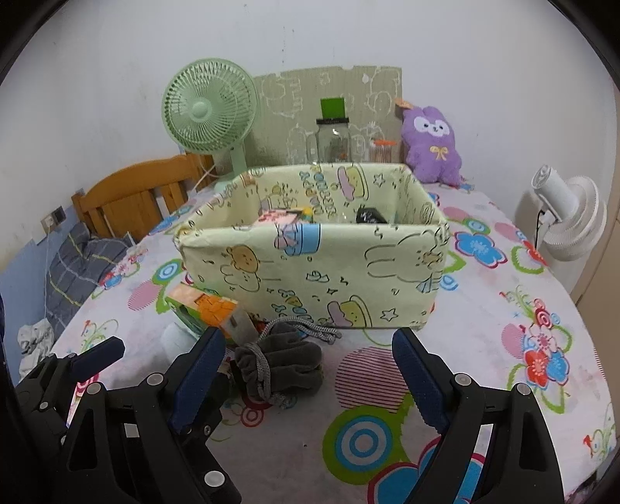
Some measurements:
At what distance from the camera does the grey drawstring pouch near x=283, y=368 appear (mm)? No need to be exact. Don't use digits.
one hundred forty-one millimetres

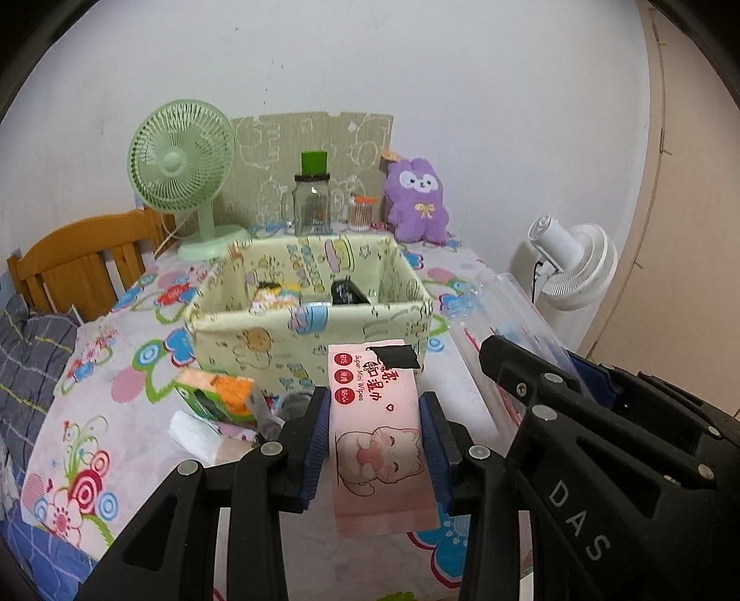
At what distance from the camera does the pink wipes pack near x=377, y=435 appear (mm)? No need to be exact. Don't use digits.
one hundred six millimetres

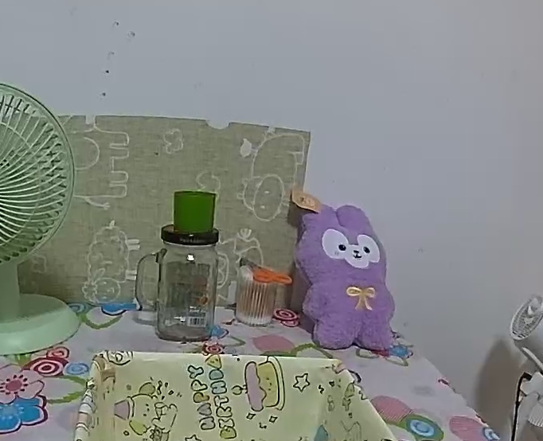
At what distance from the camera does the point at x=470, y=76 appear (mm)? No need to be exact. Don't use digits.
eight hundred one millimetres

